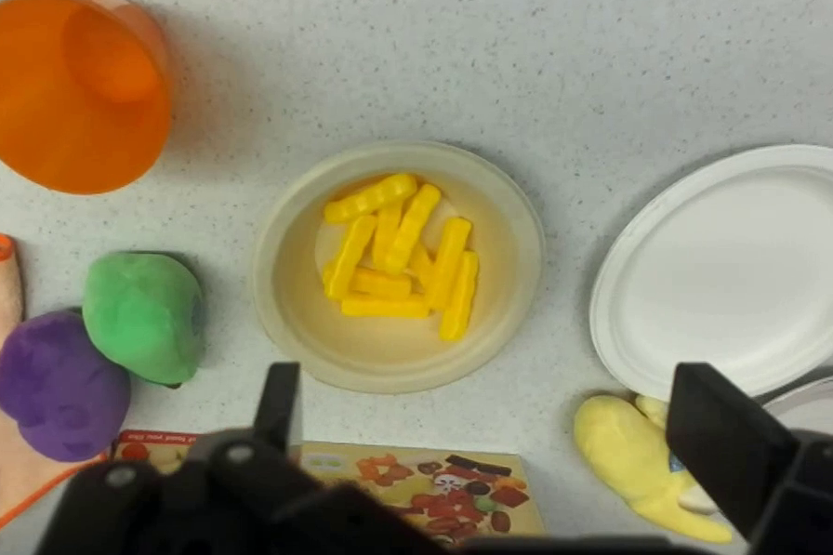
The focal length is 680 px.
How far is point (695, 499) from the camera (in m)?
0.442
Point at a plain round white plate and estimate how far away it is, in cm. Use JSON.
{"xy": [751, 264], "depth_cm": 40.8}
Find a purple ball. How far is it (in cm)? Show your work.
Position in the image: (61, 387)
Edge pixels: (13, 331), (109, 444)
Size in pixels = sqrt((109 - 13)**2 + (444 - 331)**2) = 148 px
True size ~ 8.4 cm
Depth = focal length * true size / size in pixels = 680 * 8.4 / 148 = 38.6 cm
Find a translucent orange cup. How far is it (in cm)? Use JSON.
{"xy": [66, 78], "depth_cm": 32.7}
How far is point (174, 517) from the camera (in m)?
0.103
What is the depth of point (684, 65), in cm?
34.5
